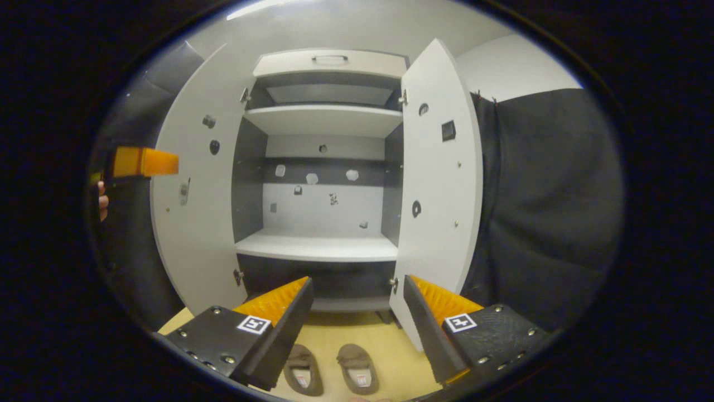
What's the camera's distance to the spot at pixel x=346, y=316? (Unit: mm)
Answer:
540mm
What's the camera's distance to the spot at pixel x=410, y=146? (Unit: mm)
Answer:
433mm
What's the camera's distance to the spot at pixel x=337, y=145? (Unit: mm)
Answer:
719mm
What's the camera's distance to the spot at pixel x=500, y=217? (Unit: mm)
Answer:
913mm
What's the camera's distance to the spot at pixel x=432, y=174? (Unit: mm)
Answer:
334mm
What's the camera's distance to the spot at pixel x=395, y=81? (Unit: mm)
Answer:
466mm
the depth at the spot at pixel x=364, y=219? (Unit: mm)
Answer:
767mm
